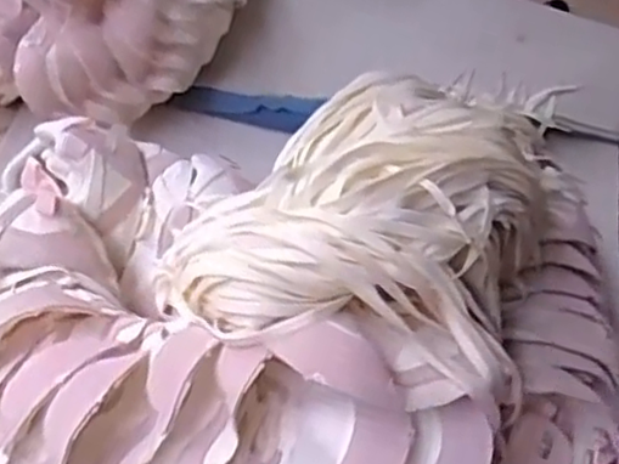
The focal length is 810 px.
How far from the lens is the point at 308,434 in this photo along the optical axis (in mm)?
522

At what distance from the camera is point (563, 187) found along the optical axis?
2.536ft

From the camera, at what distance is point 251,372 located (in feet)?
1.646

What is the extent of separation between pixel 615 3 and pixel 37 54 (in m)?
0.864

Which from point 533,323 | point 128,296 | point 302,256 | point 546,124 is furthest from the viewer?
point 546,124

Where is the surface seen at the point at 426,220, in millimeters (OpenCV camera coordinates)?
(75, -7, 515)

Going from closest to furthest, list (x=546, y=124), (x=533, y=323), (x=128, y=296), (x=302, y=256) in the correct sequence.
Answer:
(x=302, y=256) → (x=533, y=323) → (x=128, y=296) → (x=546, y=124)

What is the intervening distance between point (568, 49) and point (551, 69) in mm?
32

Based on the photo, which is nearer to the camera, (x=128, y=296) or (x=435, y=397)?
(x=435, y=397)

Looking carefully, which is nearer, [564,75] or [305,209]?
[305,209]

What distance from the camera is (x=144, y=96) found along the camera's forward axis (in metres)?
0.999

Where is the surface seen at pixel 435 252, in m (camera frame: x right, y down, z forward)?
(0.081, 0.013, 0.512)

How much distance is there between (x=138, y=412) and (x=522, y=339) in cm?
31.4

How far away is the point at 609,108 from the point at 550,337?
15.24 inches

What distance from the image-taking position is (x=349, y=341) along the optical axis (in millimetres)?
494

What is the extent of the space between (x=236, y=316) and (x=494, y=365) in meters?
0.172

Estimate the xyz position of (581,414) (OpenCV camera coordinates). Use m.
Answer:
(0.238, 0.160, 0.695)

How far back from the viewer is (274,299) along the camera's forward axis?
19.99 inches

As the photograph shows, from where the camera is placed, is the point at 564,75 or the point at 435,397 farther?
the point at 564,75

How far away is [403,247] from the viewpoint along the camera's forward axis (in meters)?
0.506

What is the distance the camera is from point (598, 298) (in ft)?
2.400

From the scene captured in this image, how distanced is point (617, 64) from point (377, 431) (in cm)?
66.8

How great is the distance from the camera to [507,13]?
1133mm
